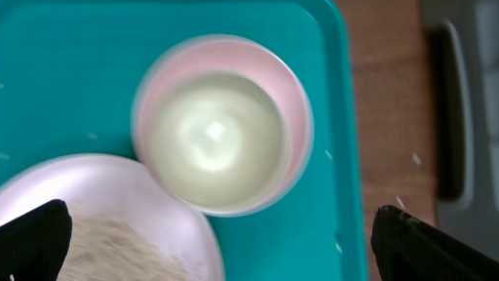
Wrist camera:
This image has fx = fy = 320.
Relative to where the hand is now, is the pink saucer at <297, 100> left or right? Right
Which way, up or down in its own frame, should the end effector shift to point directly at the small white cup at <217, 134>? Down
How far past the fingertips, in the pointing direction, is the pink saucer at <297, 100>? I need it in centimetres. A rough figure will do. About 13 centimetres
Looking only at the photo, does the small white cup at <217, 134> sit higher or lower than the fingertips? Higher
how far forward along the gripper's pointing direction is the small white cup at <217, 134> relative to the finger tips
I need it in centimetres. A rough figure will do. About 14 centimetres
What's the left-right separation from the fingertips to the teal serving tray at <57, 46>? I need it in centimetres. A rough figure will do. 13 centimetres left
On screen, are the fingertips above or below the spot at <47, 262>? Above
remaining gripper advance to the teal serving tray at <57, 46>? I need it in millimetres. About 179 millimetres
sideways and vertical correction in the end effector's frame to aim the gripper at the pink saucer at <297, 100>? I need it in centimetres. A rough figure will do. 5 centimetres right, then 2 centimetres down
